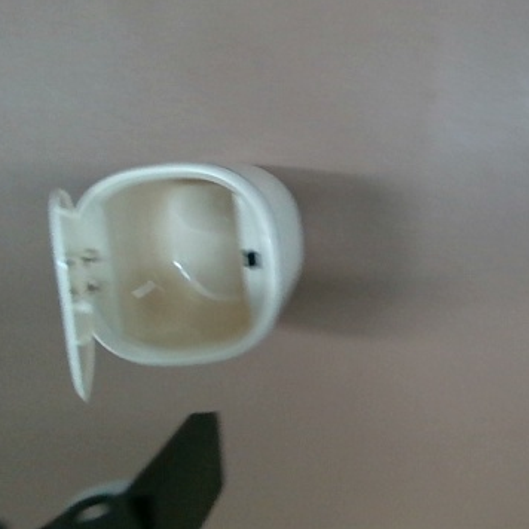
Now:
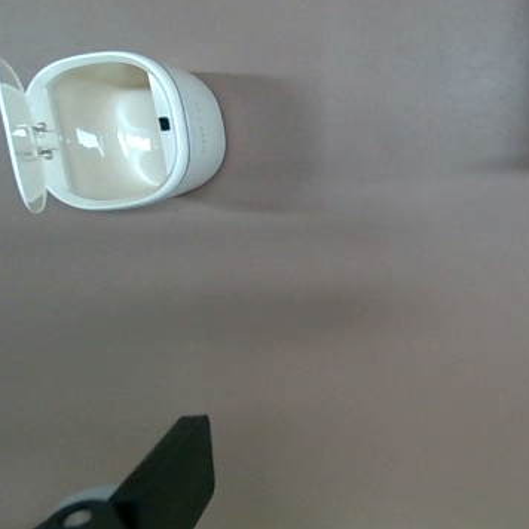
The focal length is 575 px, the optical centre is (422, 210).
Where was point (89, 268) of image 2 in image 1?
[122, 389]
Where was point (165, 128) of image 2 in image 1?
[252, 264]
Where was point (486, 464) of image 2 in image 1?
out of view
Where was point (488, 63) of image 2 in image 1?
out of view
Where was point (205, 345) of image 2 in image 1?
[256, 485]
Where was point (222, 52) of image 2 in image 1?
[303, 144]
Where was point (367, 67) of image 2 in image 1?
[477, 171]
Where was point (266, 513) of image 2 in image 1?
out of view
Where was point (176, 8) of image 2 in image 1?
[251, 89]
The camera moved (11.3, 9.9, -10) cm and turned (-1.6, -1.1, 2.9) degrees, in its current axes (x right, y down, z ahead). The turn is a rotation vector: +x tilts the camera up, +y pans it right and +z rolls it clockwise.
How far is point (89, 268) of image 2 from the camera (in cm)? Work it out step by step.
Match in image 1: (122, 389)
Lens distortion: small
Corrected for the turn = (122, 389) rotated by (1.6, 1.1, -2.9) degrees = (147, 384)
Disparity in y = 384 - 268 = 116 px
Pixels from centre = 384 - 210 = 174 px
Depth = (focal length * move down - pixels from centre * move ahead) / disparity = (575 * 9.9 - 174 * (-10)) / 116 = (5692.5 - (-1740)) / 116 = 7432.5 / 116 = 64.1 cm
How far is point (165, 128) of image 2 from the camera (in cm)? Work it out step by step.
Match in image 1: (252, 264)
Lens distortion: small
Corrected for the turn = (252, 264) rotated by (1.6, 1.1, -2.9) degrees = (267, 256)
Disparity in y = 256 - 128 = 128 px
Pixels from centre = 256 - 210 = 46 px
Depth = (focal length * move down - pixels from centre * move ahead) / disparity = (575 * 9.9 - 46 * (-10)) / 128 = (5692.5 - (-460)) / 128 = 6152.5 / 128 = 48.1 cm
